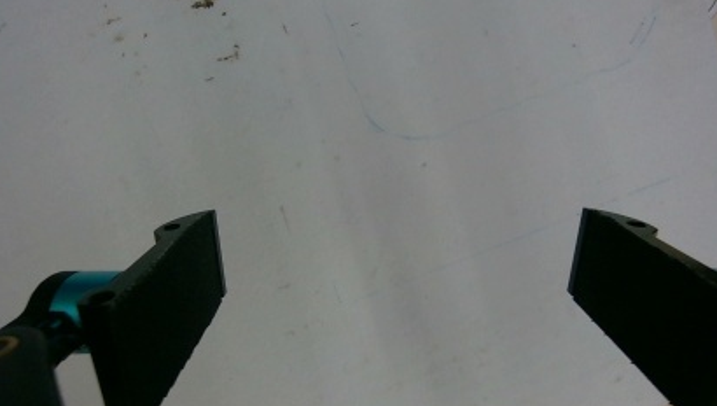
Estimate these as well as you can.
[INFO] depth reading for the point at (282, 242): 219 mm
[INFO] depth of the point at (485, 252): 220 mm
[INFO] closer to camera (the point at (630, 329) vs the point at (69, 177)): the point at (630, 329)
[INFO] the point at (203, 300) distance from lens: 92 mm
[INFO] the point at (570, 121) depth value: 219 mm
[INFO] true distance the point at (359, 319) to the point at (570, 121): 167 mm
